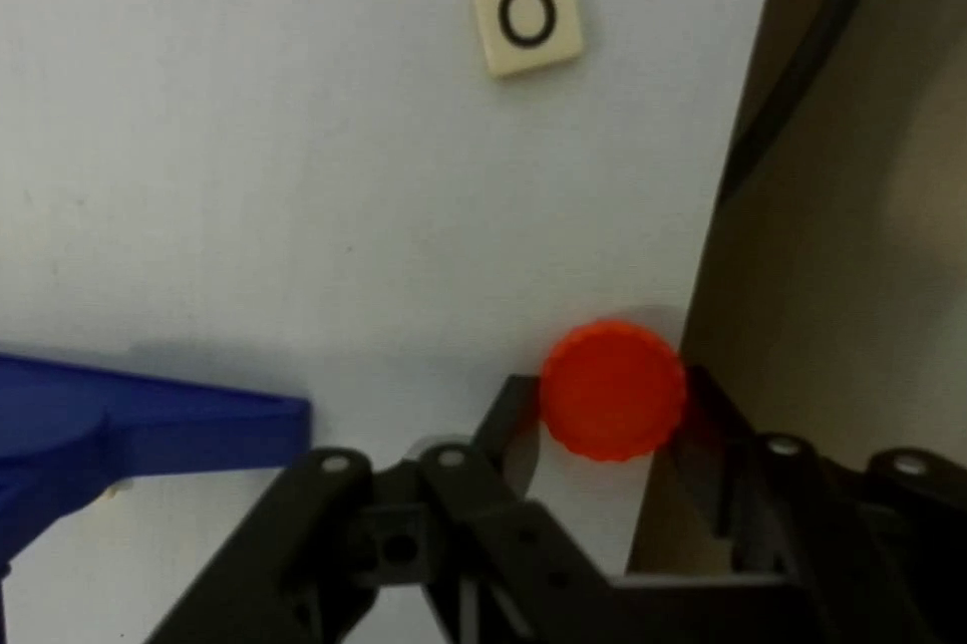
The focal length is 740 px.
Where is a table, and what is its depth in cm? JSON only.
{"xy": [328, 206], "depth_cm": 15.7}
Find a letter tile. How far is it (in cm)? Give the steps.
Position in the image: (530, 17)
Edge pixels: (478, 28), (578, 3)
Span in the image = √((578 − 478)² + (28 − 3)²) = 103 px
Physical span ≈ 1.9 cm
Depth = focal length × physical span / span in the image = 740 × 1.9 / 103 = 13.7 cm
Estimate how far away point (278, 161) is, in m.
0.155
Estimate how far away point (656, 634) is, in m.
0.080
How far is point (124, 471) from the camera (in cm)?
15.6
